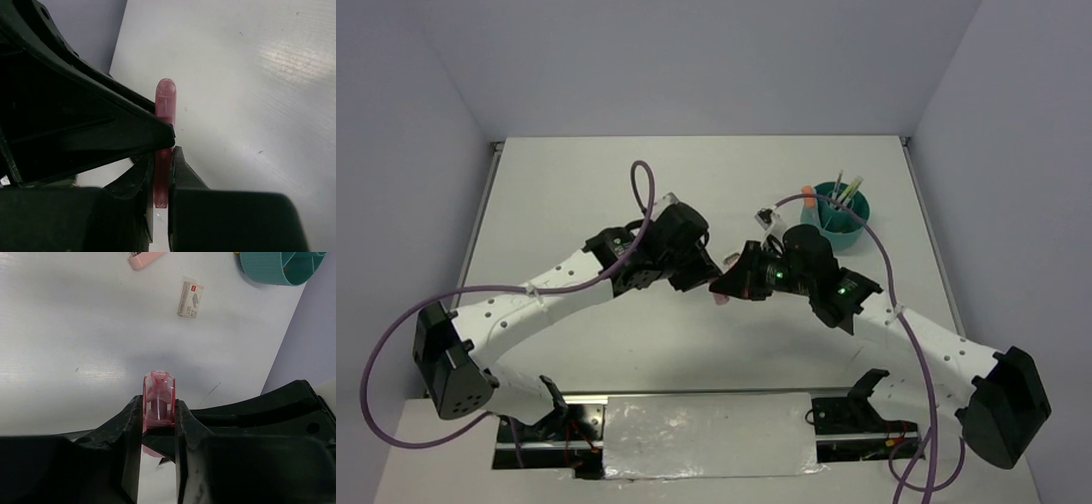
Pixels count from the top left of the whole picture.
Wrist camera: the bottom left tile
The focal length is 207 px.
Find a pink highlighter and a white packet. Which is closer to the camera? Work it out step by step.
Pink highlighter: at (157, 390), depth ≈ 13.1 cm
White packet: at (190, 298), depth ≈ 33.8 cm
Compare the depths: 13.1 < 33.8
Closer: pink highlighter
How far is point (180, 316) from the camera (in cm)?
36.0
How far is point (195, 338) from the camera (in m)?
0.400
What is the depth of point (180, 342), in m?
0.383
